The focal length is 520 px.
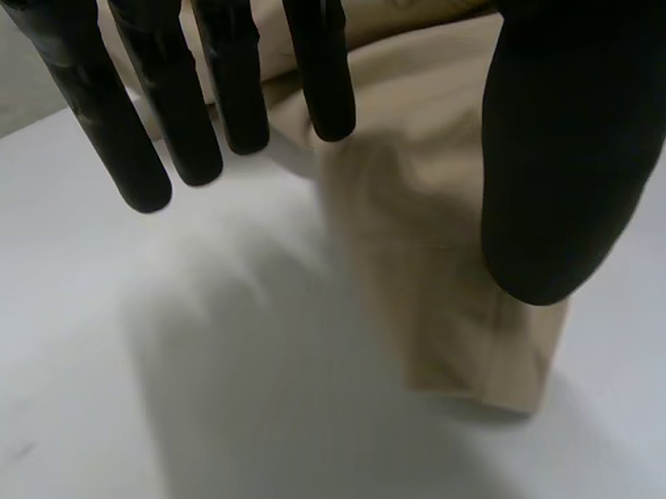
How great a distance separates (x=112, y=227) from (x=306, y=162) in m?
0.11

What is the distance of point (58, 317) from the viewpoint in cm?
21.8

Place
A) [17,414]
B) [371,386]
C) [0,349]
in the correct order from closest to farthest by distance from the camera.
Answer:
[371,386]
[17,414]
[0,349]

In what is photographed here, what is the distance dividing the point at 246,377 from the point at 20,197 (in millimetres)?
293

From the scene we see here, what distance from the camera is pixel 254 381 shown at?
0.16 m

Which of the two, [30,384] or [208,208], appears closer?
[30,384]

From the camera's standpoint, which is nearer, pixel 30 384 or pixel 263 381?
pixel 263 381

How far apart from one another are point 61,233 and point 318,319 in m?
0.19

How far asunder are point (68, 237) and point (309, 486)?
0.720ft

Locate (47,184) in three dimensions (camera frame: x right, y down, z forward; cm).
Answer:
(-20.7, -4.7, 36.6)

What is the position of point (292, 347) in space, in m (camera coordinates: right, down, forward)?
(-0.013, 0.032, 0.166)

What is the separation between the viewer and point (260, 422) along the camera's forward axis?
0.481 ft

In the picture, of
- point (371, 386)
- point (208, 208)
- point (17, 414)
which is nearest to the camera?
point (371, 386)

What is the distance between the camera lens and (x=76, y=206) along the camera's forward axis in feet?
1.03

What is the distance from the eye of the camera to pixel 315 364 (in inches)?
6.23

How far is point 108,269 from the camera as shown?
0.24 meters

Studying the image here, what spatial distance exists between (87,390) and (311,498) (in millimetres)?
94

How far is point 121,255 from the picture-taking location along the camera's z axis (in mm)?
246

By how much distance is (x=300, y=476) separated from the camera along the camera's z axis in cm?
13.1

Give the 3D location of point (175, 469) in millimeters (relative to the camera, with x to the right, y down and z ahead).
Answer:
(-44, 62, 142)

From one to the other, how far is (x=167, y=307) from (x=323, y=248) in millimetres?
66

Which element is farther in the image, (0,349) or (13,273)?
(13,273)

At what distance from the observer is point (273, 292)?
0.623ft
